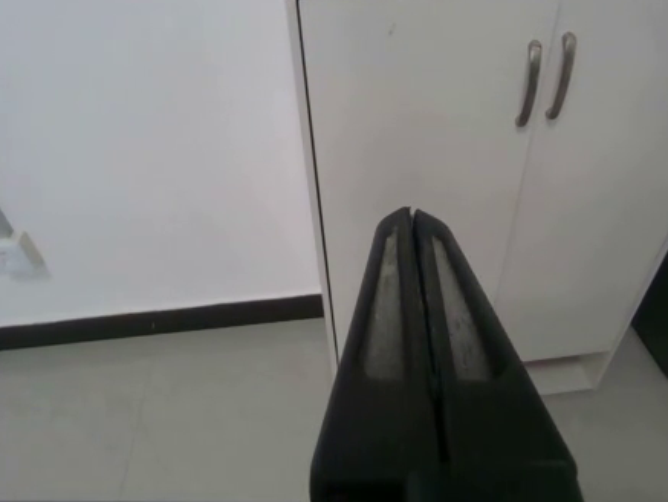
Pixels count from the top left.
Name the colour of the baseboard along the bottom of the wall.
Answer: The baseboard is black.
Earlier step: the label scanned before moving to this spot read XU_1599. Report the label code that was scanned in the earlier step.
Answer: The label code scanned earlier was XU_1599.
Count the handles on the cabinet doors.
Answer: Two handles.
Is distance camera to the cabinet at (497, 166) smaller than 30 centimetres?
Answer: no
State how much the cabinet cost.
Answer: I can't tell what the cabinet cost from the photo.
